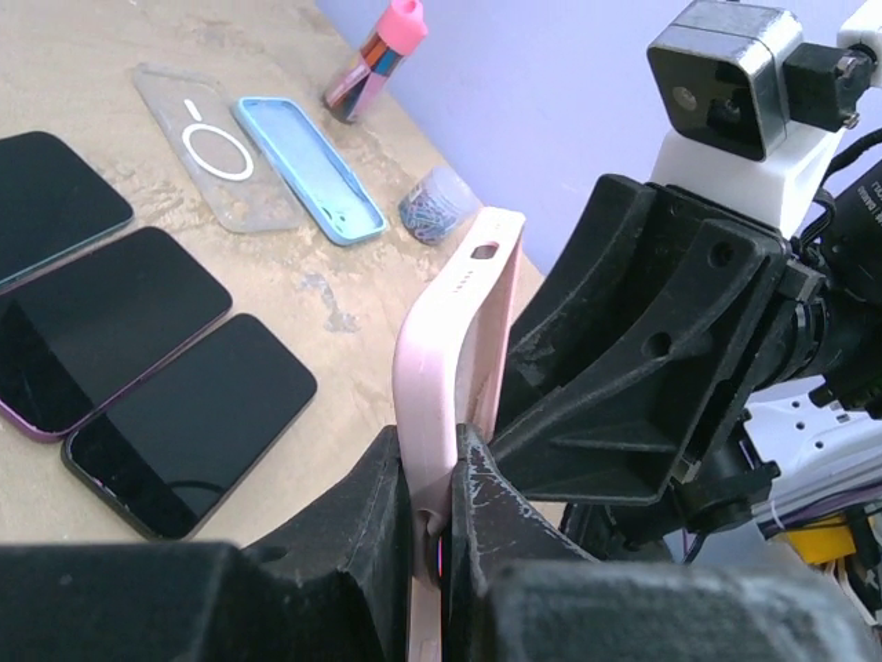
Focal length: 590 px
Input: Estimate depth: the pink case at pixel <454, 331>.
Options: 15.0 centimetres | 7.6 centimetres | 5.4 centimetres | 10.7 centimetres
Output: 10.7 centimetres
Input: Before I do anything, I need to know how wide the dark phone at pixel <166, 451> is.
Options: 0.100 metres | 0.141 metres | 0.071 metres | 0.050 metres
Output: 0.071 metres
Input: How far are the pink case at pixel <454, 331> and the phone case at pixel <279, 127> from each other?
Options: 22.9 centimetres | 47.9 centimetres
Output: 47.9 centimetres
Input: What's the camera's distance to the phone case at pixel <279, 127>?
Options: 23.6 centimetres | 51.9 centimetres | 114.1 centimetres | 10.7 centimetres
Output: 51.9 centimetres
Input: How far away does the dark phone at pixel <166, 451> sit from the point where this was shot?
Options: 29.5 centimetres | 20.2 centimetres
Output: 29.5 centimetres
